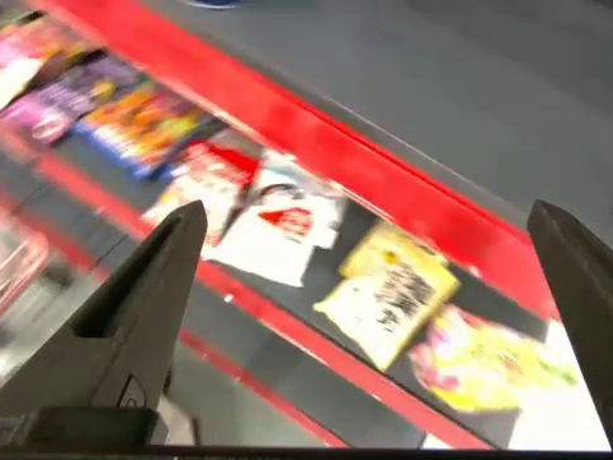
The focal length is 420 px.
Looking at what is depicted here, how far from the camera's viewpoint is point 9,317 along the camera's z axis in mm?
1115

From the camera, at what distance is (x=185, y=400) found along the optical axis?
1.002 metres

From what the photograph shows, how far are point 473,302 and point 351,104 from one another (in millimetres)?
504

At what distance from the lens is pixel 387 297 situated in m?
0.642

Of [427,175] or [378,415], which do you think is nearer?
[427,175]

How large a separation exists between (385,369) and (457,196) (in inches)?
17.43

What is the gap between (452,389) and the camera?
56.0 centimetres

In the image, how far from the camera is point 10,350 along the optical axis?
3.568ft

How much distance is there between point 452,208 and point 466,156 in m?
0.037

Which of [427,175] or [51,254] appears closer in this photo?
[427,175]

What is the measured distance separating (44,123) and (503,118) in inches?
28.88

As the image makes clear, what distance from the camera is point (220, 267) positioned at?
665 millimetres

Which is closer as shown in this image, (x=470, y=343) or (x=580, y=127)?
(x=580, y=127)

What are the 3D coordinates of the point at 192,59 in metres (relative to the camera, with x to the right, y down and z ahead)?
(-0.076, -0.114, 0.285)

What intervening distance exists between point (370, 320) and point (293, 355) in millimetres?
477

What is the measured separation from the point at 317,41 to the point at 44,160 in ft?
2.022

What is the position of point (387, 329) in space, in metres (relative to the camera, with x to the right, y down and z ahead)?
(0.122, 0.148, 0.623)

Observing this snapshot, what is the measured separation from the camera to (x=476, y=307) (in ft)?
2.150

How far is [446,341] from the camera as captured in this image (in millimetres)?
505

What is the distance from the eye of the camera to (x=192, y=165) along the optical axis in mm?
691

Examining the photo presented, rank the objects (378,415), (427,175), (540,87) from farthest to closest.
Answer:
(378,415)
(540,87)
(427,175)

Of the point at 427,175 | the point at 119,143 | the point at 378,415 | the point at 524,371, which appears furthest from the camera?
the point at 378,415

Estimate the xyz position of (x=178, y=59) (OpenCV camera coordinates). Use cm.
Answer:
(-8.7, -11.7, 29.1)
